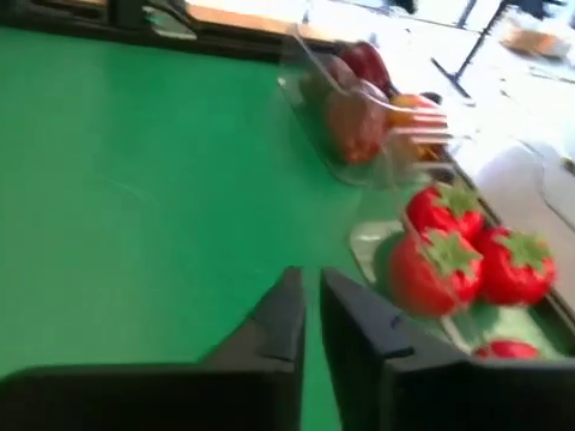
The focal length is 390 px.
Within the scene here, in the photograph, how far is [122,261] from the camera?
0.287 metres

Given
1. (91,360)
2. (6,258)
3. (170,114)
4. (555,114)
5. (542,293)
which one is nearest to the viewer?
(91,360)

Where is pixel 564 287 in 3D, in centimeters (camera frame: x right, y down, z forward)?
(29.2, 7.6, 41.2)

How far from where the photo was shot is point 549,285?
1.045ft

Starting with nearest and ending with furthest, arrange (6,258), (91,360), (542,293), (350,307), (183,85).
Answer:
(350,307), (91,360), (6,258), (542,293), (183,85)

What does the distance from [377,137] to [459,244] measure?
163mm

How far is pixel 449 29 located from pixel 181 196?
4.486 metres

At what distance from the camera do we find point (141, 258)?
293 millimetres

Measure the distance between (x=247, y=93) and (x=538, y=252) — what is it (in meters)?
0.368

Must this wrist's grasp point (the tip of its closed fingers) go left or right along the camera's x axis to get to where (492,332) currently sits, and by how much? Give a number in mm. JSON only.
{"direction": "right", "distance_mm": 167}

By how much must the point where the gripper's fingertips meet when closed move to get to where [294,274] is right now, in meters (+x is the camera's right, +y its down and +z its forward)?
(-0.007, -0.004, -0.014)

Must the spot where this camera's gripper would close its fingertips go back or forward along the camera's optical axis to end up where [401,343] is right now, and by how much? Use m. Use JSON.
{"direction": "back", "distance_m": 0.045}

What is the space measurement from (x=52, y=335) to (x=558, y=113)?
4114 mm

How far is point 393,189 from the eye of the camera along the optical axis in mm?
440

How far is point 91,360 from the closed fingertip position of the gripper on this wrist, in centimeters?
19.2

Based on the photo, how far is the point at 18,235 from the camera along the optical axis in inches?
10.91

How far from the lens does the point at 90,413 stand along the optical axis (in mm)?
34

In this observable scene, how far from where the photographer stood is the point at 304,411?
0.820 ft

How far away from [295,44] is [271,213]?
266mm

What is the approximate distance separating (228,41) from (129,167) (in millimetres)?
304

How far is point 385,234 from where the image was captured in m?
0.386

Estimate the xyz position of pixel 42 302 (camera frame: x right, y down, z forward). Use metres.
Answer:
(-0.160, 0.057, 0.249)

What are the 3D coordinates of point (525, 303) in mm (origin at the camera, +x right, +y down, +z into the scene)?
(194, 72, 319)

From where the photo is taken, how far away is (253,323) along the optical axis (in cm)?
7.0

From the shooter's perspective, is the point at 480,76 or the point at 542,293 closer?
the point at 542,293

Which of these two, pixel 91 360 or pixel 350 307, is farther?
pixel 91 360

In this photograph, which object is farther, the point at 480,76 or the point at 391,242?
the point at 480,76
